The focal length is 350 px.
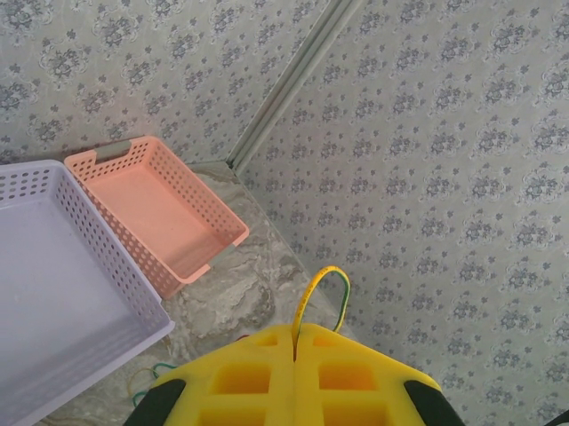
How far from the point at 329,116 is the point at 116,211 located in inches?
19.99

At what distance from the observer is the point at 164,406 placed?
5.6 cm

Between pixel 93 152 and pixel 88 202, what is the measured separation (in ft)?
0.389

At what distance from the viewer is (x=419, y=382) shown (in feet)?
0.206

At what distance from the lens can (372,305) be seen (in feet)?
2.787

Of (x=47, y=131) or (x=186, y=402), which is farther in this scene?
(x=47, y=131)

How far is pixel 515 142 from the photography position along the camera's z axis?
61.7 centimetres

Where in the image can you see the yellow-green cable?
[307,295]

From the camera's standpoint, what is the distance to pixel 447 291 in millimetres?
736

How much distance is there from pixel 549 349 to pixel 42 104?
968 millimetres

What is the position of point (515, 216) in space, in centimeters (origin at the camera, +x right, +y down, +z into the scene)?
(41.8, 0.5, 63.8)

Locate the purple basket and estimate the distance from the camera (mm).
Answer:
[53,294], 508 mm

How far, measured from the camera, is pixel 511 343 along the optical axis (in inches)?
26.79

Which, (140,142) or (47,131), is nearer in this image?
(47,131)

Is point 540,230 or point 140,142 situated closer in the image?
point 540,230

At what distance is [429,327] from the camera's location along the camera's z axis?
2.536ft

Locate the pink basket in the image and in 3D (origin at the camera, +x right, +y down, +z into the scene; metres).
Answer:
(161, 214), at (-0.263, 0.002, 0.718)

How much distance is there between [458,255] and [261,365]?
28.85 inches

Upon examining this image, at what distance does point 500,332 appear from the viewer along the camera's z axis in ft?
2.260

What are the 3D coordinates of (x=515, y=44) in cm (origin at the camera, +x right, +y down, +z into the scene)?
(38.8, -29.0, 59.1)
